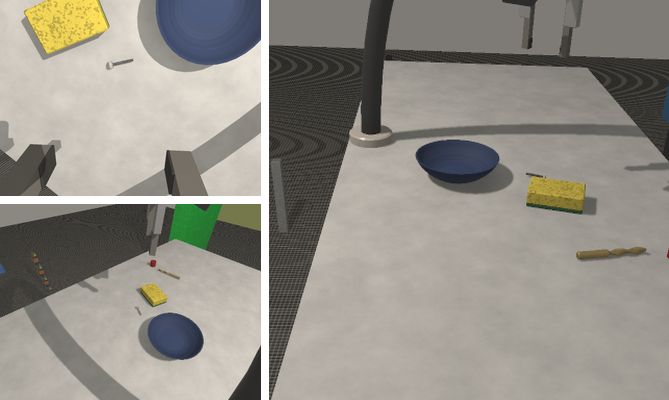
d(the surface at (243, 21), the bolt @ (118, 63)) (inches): 7.5
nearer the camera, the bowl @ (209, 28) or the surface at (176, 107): bowl @ (209, 28)
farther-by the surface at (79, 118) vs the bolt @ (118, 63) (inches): 2.0
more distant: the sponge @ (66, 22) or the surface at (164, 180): surface at (164, 180)
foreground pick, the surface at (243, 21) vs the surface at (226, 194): surface at (243, 21)
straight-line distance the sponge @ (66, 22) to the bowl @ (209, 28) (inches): 8.2
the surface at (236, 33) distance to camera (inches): 12.2
